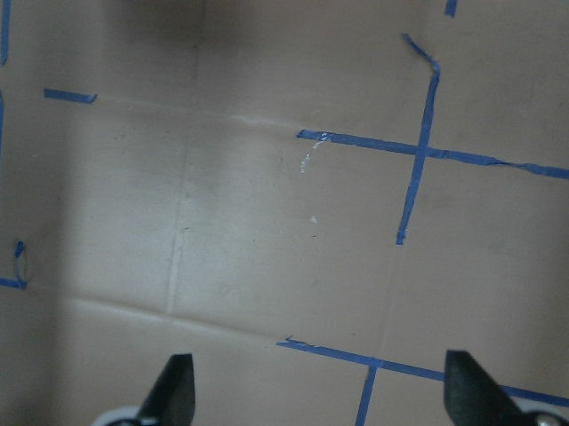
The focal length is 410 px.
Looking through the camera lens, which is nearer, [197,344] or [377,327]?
[377,327]

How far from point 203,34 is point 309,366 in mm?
391

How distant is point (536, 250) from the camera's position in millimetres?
429

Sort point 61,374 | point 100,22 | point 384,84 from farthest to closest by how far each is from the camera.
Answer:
point 61,374 → point 100,22 → point 384,84

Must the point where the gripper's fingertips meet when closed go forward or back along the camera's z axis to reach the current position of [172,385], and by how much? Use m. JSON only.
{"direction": "back", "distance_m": 0.038}

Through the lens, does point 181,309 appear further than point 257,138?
Yes

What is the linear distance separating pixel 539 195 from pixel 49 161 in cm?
54.7

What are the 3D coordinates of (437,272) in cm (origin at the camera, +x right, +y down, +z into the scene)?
(16.3, 6.5, 44.6)

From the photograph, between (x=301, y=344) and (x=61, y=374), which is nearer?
(x=301, y=344)

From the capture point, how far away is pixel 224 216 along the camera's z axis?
0.47m

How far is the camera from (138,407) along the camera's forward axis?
1.696ft

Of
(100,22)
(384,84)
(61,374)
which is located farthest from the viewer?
(61,374)

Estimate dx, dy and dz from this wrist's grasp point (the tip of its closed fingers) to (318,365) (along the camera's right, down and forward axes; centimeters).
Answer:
(2.6, 11.9, 31.8)

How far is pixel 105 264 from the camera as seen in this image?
0.50 metres

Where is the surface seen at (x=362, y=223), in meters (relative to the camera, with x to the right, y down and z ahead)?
(0.083, 0.011, 0.450)

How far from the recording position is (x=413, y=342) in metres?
0.46

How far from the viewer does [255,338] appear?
484mm

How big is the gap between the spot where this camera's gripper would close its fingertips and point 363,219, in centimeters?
30.2

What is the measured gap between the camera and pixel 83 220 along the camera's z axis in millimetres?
495

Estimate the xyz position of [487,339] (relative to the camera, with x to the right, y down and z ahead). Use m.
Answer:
(0.218, 0.138, 0.448)

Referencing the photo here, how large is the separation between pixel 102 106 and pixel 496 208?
447mm

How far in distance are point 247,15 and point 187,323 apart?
35.5 centimetres

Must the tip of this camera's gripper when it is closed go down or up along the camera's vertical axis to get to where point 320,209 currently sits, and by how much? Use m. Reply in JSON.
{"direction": "up", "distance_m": 0.061}

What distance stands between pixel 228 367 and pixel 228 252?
14.1 centimetres

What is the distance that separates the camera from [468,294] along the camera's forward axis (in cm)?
44.5

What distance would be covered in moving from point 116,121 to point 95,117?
0.083ft

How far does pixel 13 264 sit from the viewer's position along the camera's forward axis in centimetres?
51.5
